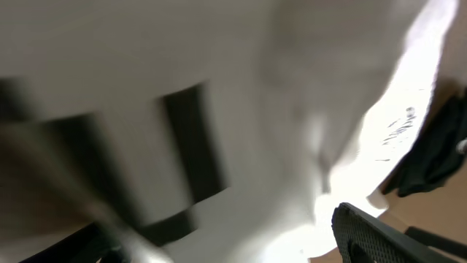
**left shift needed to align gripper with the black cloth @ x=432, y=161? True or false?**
false

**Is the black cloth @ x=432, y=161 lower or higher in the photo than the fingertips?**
higher

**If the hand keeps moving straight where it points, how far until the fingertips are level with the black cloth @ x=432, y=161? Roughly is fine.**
roughly 0.25 metres

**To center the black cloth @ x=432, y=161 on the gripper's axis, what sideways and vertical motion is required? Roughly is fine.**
0.32 metres to the right / 0.14 metres down

